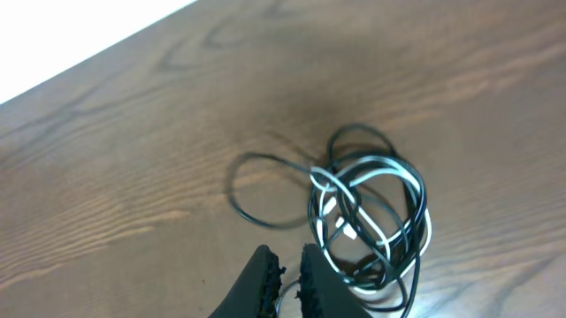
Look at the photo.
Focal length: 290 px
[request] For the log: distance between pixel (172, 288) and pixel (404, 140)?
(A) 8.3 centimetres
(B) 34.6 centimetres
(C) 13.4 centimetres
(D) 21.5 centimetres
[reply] (B)
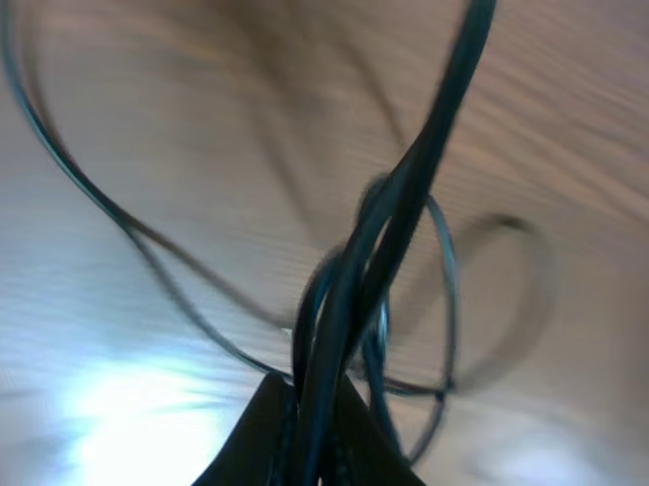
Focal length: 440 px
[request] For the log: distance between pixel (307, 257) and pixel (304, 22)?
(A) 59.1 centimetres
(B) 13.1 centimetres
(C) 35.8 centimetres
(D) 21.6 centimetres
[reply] (B)
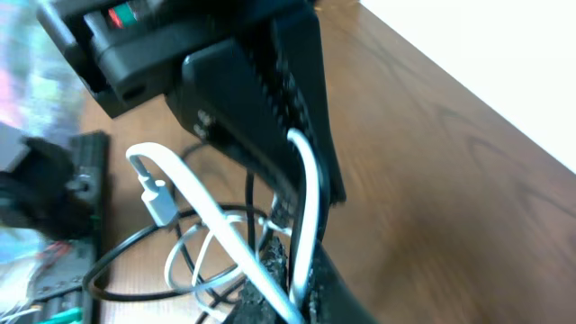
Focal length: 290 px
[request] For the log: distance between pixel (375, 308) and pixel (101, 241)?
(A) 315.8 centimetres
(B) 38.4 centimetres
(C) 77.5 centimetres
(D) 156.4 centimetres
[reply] (B)
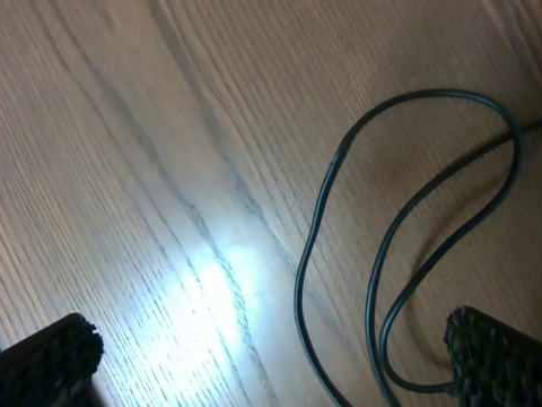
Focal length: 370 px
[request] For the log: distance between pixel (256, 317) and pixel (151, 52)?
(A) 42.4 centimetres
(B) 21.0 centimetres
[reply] (B)
